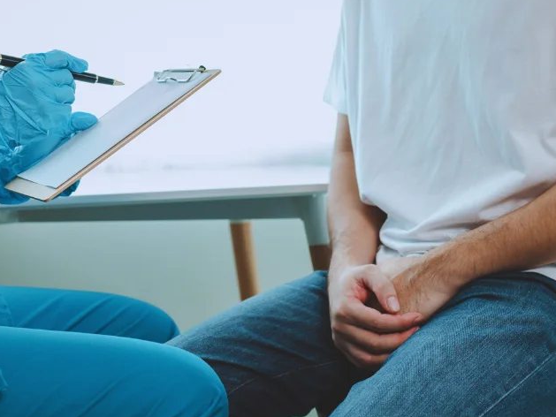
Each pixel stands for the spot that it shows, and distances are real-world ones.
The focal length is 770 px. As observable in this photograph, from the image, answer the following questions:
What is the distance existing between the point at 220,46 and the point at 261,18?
117mm

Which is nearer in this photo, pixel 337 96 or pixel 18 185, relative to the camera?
pixel 18 185

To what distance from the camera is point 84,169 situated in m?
0.75

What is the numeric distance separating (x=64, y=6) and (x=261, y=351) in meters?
1.07

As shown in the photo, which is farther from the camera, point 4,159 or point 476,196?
point 476,196

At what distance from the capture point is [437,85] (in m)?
0.98

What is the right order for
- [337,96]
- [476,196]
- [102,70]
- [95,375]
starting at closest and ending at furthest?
[95,375] → [476,196] → [337,96] → [102,70]

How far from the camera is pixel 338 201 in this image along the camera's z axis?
1149mm

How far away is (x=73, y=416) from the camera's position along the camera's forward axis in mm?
702

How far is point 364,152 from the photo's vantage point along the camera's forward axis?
3.49ft

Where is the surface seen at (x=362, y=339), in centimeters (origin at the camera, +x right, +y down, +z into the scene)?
(10, 15, 88)

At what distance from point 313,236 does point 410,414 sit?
0.67 m

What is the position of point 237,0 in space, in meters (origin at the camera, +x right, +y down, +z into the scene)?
(-0.09, -0.48, 1.80)

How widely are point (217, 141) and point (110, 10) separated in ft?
1.24

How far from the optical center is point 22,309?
1.01 m

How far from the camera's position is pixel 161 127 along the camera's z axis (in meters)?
1.77

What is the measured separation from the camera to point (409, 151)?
1.02 meters

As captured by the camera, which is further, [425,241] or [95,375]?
[425,241]

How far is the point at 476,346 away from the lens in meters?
0.78

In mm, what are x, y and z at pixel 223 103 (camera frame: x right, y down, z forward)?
(-128, -243, 1798)

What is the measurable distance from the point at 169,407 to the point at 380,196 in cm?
44

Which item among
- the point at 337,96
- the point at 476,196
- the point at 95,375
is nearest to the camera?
the point at 95,375

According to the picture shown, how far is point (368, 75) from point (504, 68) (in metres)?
0.22
